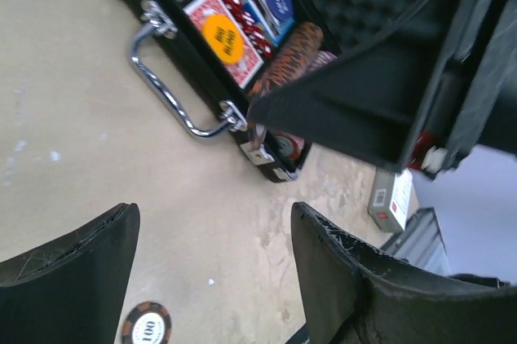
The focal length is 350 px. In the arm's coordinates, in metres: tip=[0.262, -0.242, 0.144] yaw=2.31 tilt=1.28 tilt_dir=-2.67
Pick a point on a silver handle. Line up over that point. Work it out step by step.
Silver handle: pixel (161, 26)
Where the gripper would land: (89, 235)
Gap right in the picture ~ 0.018 m
Gap up in the picture ~ 0.162 m
Picture right, in the arm's axes = (cos(yaw), sin(yaw)) = (cos(2.31), sin(2.31)) = (-0.674, 0.739)
Picture up, in the arm's axes = (-sin(yaw), cos(yaw)) = (-0.739, -0.674)
Move = gap right * picture right + gap up * picture up = 0.018 * (-0.674, 0.739) + 0.162 * (-0.739, -0.674) = (-0.132, -0.096) m
Target = tip + move = (0.262, -0.242) + (-0.132, -0.096) = (0.130, -0.338) m
Length of the move = sqrt((-0.132)**2 + (-0.096)**2) = 0.163 m
Lined up before the move (within 0.02 m)? 0.163 >= 0.02, so no
